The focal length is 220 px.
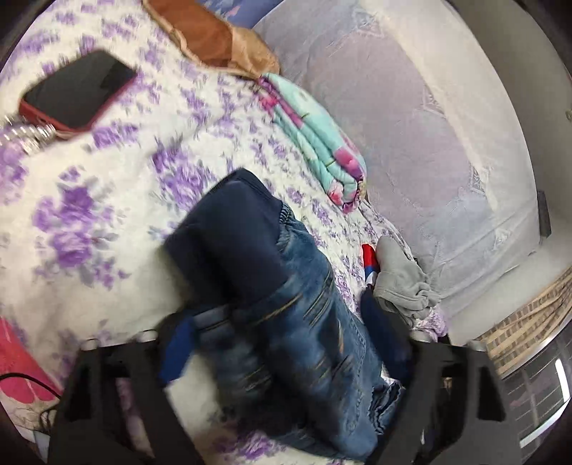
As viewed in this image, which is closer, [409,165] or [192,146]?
[192,146]

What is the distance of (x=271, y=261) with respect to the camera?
10.5 cm

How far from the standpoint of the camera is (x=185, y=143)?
0.574ft

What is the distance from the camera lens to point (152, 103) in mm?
158

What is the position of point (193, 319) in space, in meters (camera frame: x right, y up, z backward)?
(-0.042, -0.039, -0.090)

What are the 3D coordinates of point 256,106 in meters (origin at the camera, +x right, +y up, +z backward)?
(-0.061, 0.288, -0.429)

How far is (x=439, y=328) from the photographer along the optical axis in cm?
88.9

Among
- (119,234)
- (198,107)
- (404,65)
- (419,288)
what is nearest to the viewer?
(119,234)

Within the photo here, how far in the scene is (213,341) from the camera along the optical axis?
0.097 metres

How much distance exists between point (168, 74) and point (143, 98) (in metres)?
0.101

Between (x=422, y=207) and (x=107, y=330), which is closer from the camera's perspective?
(x=107, y=330)

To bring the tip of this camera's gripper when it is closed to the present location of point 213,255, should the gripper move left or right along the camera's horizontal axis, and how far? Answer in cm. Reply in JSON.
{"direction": "left", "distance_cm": 3.3}

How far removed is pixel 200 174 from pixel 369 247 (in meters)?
0.558

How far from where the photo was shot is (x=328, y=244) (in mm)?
363

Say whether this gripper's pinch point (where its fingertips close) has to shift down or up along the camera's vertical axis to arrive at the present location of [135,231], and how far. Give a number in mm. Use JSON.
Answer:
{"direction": "up", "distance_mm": 37}

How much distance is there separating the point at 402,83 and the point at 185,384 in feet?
3.499

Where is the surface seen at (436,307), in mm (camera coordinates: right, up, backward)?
(836, -391, -944)

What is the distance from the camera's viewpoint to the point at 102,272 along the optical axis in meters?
0.075

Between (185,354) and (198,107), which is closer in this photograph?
(185,354)

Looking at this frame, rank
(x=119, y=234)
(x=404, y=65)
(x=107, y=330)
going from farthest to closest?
(x=404, y=65) → (x=119, y=234) → (x=107, y=330)

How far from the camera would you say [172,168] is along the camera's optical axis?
0.146m

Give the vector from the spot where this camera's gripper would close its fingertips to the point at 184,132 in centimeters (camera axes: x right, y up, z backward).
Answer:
(-8.8, 12.7, -3.6)

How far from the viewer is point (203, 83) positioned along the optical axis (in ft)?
0.888

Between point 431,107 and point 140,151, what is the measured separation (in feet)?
3.448

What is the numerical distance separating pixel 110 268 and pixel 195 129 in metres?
0.162

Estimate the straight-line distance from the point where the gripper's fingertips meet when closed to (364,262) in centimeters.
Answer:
49.1

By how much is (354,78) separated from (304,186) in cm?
67.6
